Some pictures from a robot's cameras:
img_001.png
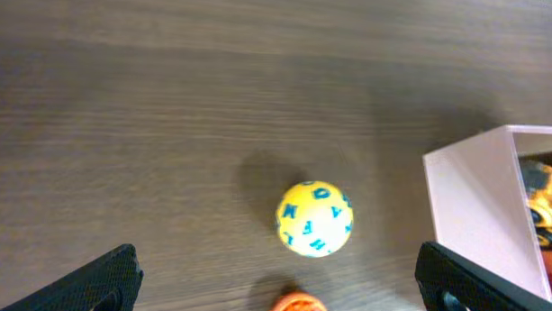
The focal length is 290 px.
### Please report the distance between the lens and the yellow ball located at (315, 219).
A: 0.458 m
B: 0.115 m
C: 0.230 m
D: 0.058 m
C

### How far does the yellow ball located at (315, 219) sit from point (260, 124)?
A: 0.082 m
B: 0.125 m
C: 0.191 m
B

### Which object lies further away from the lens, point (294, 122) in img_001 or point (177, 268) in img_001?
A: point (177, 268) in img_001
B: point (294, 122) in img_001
B

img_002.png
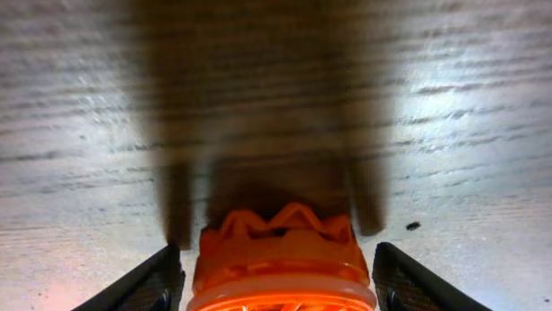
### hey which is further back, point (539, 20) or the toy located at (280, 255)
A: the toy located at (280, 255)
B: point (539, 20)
A

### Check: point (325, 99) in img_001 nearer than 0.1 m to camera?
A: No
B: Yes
A

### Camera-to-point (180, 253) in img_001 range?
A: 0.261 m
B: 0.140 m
A

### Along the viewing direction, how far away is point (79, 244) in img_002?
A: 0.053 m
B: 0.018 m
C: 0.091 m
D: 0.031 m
C

